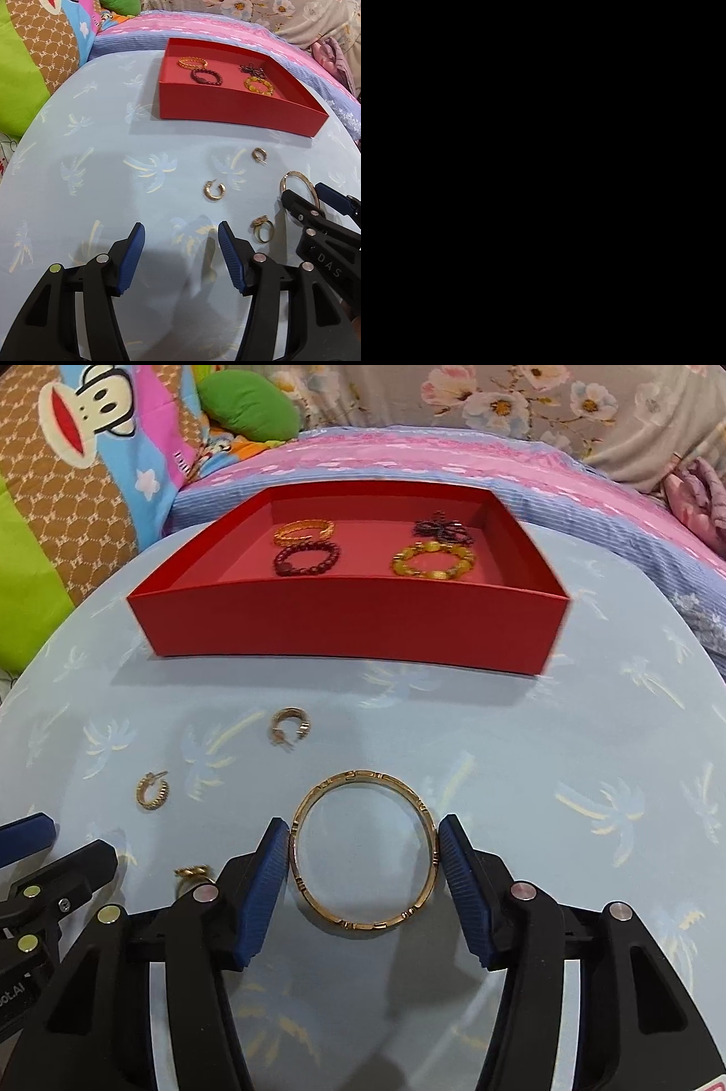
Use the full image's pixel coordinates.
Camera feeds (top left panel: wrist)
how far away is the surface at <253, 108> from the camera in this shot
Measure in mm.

172 millimetres

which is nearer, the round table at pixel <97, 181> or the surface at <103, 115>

The round table at pixel <97, 181>

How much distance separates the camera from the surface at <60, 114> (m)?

0.192 metres

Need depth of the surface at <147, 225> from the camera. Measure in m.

0.131 metres

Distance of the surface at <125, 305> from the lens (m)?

0.097 metres

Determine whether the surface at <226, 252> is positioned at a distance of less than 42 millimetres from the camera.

No

